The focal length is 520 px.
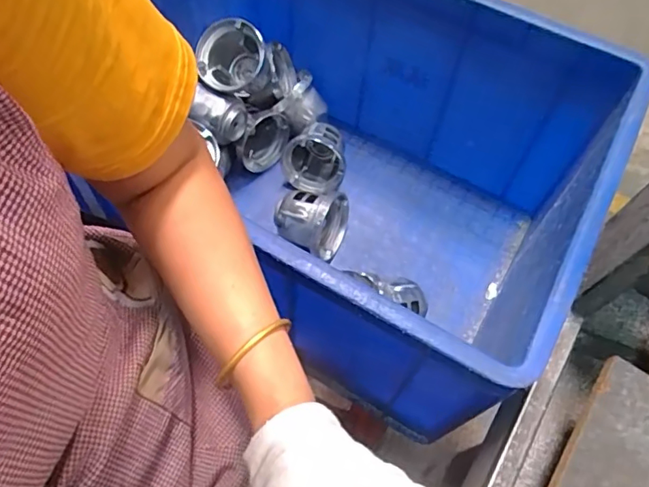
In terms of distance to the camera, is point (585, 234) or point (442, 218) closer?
point (585, 234)

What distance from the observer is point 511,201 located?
2.546 feet

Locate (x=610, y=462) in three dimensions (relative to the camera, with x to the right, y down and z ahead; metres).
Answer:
(0.198, 0.151, 0.361)

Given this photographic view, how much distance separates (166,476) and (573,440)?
0.291 m

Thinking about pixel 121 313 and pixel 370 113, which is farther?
pixel 370 113

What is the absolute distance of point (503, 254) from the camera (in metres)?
0.748

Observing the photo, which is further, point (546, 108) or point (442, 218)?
point (442, 218)

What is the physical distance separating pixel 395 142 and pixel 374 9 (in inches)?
8.68

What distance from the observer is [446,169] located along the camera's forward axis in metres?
0.804

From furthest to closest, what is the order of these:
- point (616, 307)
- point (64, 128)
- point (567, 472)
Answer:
1. point (616, 307)
2. point (567, 472)
3. point (64, 128)

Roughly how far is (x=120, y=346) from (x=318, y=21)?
51.4cm

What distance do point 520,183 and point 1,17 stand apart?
69.4cm

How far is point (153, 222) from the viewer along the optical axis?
333 millimetres

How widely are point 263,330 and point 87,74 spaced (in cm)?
17.2

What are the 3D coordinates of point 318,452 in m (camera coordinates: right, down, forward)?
(-0.003, 0.108, 0.270)

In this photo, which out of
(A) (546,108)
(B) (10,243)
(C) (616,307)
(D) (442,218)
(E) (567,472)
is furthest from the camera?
(D) (442,218)

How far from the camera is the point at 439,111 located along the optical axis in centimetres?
74.7

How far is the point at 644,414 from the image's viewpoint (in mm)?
376

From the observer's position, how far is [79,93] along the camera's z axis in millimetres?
244

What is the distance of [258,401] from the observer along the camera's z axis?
29.9cm

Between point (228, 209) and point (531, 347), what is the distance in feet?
0.790

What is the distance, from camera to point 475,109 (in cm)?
71.9

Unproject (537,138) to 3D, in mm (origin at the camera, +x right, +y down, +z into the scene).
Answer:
(283, -140, 696)
